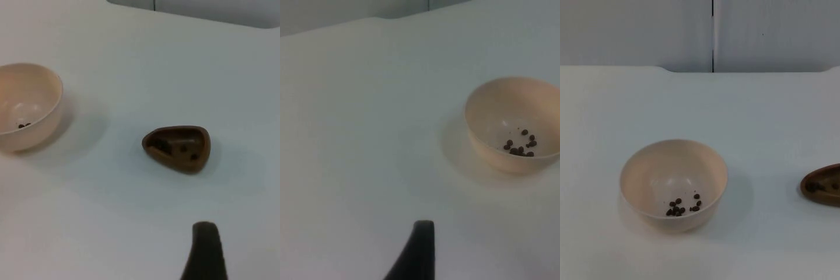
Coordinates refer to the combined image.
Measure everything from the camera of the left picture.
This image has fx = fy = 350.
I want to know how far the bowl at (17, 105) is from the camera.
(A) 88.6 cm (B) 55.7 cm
(B) 55.7 cm
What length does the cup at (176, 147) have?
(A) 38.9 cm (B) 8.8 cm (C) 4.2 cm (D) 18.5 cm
(B) 8.8 cm
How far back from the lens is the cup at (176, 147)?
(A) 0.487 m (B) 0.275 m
(A) 0.487 m
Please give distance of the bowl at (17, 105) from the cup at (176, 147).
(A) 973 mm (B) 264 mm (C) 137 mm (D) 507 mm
(B) 264 mm
